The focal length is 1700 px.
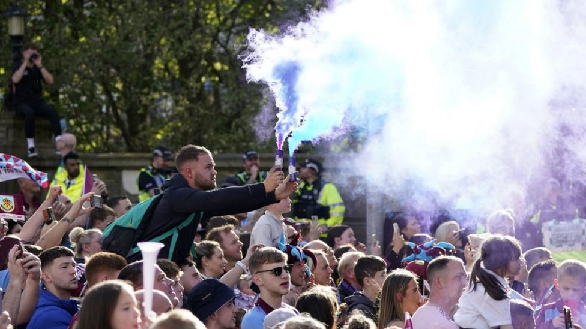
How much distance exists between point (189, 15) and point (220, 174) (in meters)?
4.49

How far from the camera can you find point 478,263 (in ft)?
38.4

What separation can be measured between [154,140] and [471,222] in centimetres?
1272

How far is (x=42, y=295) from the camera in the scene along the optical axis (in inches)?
457

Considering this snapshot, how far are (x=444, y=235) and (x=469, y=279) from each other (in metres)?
7.14

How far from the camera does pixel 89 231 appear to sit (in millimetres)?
14741

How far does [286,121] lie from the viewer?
13.3m

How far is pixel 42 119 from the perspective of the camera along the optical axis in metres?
28.0

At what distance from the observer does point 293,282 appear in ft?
47.1

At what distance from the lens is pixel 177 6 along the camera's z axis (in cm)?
3151

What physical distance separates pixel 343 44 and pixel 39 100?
12.8 meters

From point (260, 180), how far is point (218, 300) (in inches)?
496

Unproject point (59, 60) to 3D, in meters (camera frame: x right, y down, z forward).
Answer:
(-4.23, -1.90, 30.86)

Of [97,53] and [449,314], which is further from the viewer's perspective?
[97,53]

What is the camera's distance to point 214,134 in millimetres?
32531

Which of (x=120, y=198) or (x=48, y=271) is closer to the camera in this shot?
(x=48, y=271)

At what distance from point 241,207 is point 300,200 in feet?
34.0

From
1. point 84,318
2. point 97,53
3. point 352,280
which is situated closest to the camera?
point 84,318

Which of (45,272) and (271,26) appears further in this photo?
(271,26)

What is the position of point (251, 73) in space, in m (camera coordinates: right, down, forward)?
(-0.34, -0.76, 14.23)

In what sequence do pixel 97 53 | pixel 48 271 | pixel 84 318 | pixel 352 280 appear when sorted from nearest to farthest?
pixel 84 318
pixel 48 271
pixel 352 280
pixel 97 53

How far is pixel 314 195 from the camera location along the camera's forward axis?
23.8 metres

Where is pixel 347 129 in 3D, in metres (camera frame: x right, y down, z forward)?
(0.67, -0.43, 20.68)
